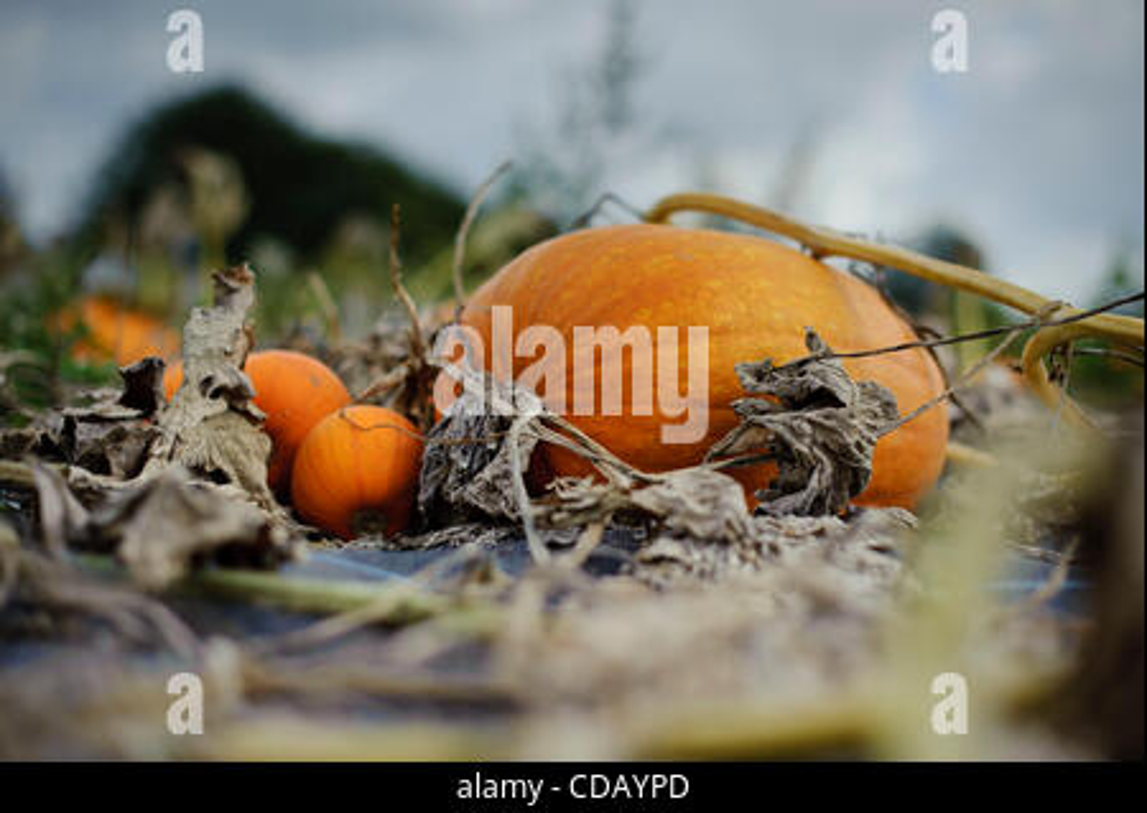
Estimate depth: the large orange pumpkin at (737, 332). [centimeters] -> About 93.7 cm
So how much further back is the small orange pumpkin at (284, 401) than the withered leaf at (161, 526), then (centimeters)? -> About 38.1 cm
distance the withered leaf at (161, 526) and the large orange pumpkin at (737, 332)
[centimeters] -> About 45.4 cm
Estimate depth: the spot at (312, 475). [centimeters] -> About 95.6 cm
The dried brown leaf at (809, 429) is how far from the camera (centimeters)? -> About 84.2 cm
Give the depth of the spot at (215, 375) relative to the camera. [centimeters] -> About 91.2 cm
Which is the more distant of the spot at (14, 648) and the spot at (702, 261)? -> The spot at (702, 261)
